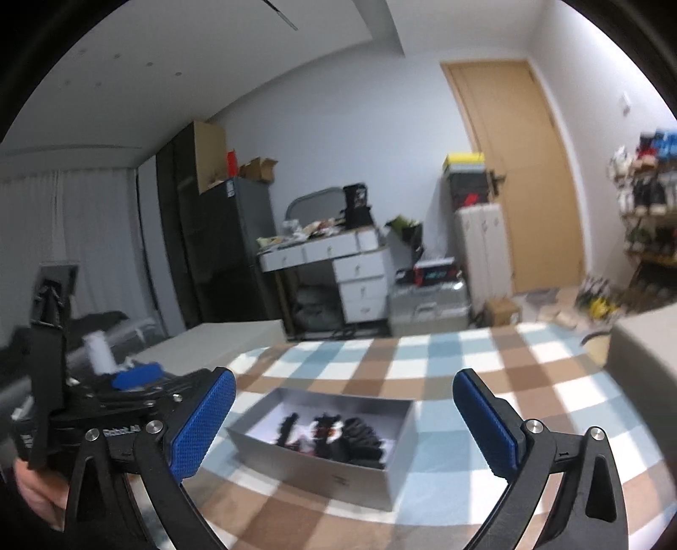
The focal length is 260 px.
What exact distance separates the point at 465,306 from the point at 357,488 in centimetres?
135.3

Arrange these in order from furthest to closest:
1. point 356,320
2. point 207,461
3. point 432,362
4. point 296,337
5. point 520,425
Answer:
point 296,337 → point 356,320 → point 432,362 → point 207,461 → point 520,425

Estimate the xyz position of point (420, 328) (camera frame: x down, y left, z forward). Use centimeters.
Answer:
(20.1, -42.9, 144.9)

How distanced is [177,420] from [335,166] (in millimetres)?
2314

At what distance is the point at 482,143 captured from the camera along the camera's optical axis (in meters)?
1.646

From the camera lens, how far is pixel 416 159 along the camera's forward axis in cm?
185.5

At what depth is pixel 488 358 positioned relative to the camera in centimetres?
38.0

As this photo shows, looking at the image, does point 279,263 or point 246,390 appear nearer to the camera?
point 246,390

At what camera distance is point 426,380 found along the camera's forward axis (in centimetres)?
37.3

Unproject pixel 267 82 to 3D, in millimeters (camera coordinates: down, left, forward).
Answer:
(-2269, 842, 2023)

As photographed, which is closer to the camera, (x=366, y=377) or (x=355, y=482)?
(x=355, y=482)

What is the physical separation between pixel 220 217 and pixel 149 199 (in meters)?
1.437

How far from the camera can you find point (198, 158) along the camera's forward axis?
202.4cm

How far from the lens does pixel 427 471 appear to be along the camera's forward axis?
8.04 inches

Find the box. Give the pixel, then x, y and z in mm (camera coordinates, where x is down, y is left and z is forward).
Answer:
(313,461), at (141, 27, 185)

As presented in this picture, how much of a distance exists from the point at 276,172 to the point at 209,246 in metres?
0.947

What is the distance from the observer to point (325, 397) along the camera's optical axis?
285mm

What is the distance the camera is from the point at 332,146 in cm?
203.2
